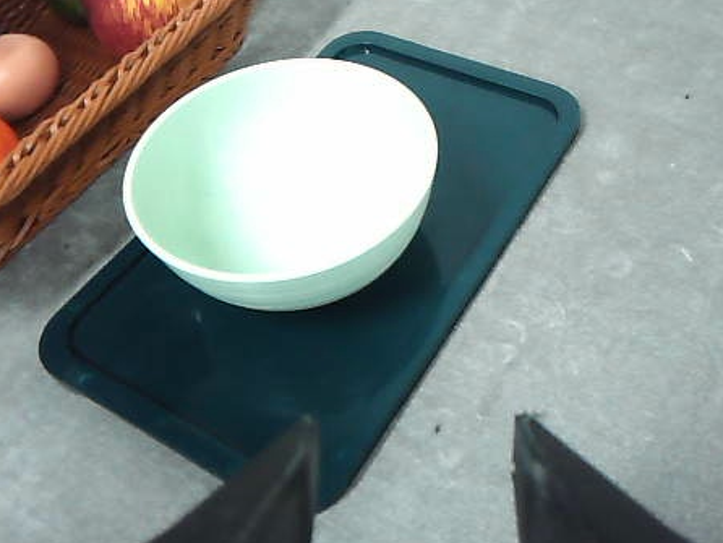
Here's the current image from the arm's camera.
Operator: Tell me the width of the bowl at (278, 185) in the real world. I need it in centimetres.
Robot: 13.0 centimetres.
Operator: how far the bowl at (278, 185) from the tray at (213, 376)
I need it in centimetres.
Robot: 10.2 centimetres.
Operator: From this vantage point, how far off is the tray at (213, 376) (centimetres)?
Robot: 32.0 centimetres.
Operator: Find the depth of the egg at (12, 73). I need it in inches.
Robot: 15.4 inches.
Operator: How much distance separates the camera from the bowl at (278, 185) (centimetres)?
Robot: 36.6 centimetres.
